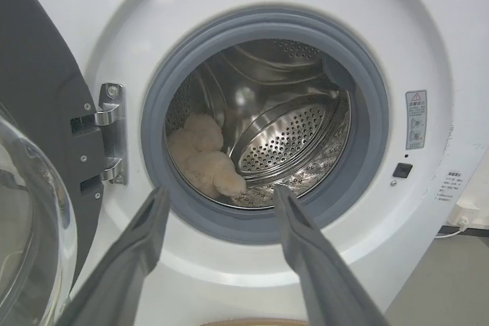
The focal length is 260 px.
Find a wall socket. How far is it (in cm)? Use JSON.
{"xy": [463, 212], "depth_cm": 102.2}
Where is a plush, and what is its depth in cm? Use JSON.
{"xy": [205, 164], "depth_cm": 59.9}
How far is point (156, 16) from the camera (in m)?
0.287
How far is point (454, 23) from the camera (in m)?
0.271
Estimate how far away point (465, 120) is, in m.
0.321
